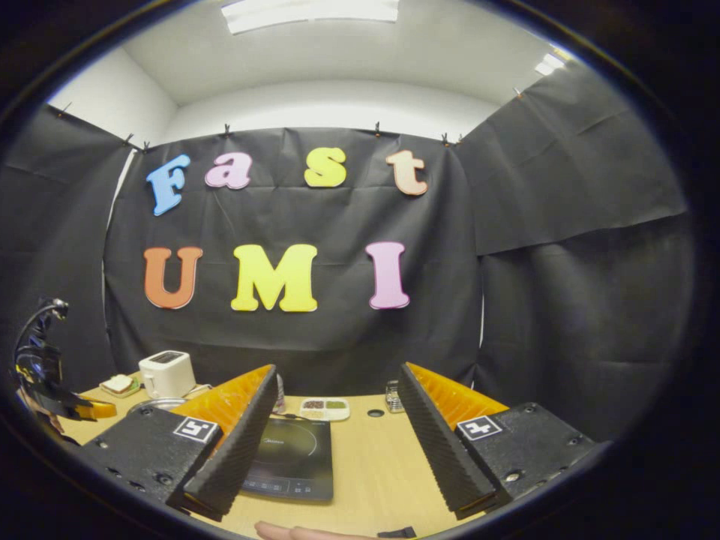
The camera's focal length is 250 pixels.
What is the depth value of the surface at (x=361, y=295)?
1003 mm.
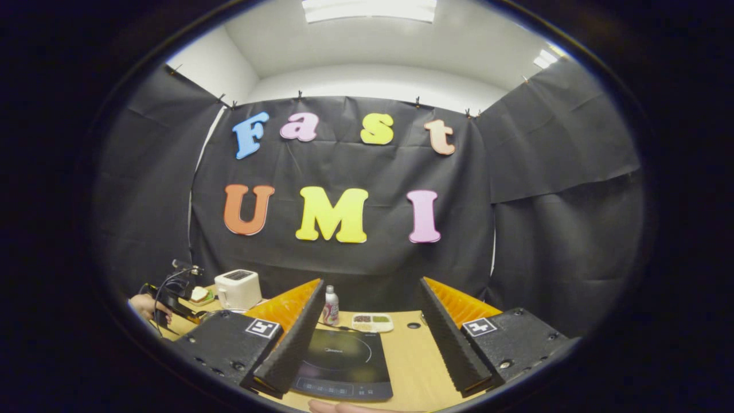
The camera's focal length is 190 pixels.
What is the depth value of the surface at (x=338, y=137)?
1038 mm.
